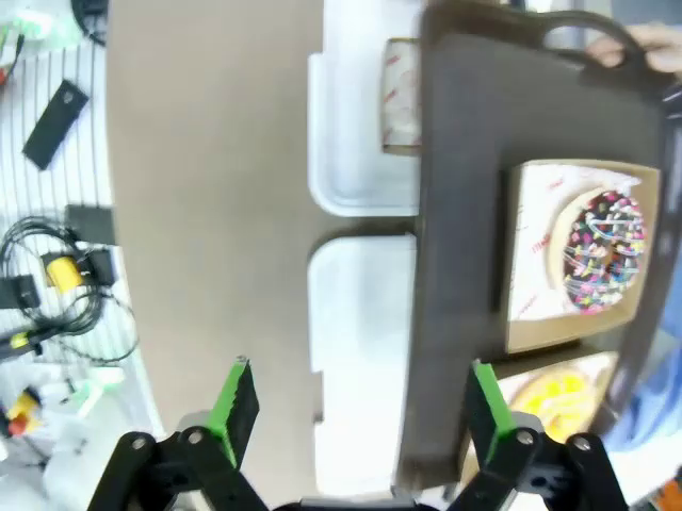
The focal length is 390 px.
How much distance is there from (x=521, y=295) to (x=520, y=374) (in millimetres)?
66

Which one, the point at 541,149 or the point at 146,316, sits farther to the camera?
the point at 146,316

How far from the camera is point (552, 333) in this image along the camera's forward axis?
0.254 m

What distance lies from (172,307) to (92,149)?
305mm

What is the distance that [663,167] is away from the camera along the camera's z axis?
246 millimetres

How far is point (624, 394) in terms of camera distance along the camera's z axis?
1.048 feet

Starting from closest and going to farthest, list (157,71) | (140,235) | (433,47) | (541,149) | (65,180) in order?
(433,47) < (541,149) < (157,71) < (140,235) < (65,180)

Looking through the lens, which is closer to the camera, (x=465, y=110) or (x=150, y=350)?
(x=465, y=110)

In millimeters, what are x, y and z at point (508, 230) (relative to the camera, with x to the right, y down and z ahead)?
(110, -23, 239)

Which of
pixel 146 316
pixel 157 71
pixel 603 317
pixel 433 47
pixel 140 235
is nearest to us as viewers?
pixel 433 47

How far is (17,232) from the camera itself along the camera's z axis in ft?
1.613

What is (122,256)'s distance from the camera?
430 millimetres

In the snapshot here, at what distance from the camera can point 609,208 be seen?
0.224 meters

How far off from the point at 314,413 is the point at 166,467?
0.497 metres

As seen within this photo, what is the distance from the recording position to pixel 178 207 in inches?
16.64

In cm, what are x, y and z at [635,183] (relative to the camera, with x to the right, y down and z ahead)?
(22.0, -6.1, 22.6)

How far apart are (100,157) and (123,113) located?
194 mm

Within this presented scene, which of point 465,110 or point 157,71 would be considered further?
point 157,71

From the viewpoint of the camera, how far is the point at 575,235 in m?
0.229

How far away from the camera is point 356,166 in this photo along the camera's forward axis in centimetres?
42.8

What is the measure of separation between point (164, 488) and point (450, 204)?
0.696 feet

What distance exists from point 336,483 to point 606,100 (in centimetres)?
65.7

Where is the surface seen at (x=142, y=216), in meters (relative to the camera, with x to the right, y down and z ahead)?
(-0.240, -0.058, 0.418)
